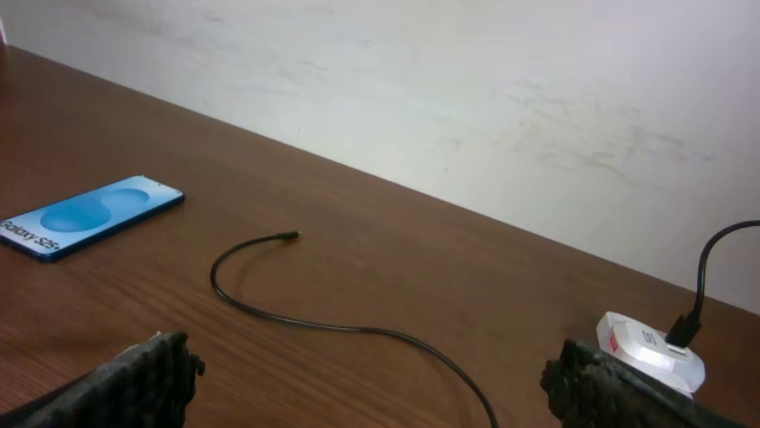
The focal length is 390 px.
**If the white adapter is going to bump into the phone by moving sideways, it has to move which way in the picture, right or left?
Options: right | left**
left

**Would a line sliding down from the top of the photo reach the white adapter before the phone?
Options: no | yes**
no

**Going by the picture, should the phone be shifted left or right to make it more off-centre?
Options: left | right**
left

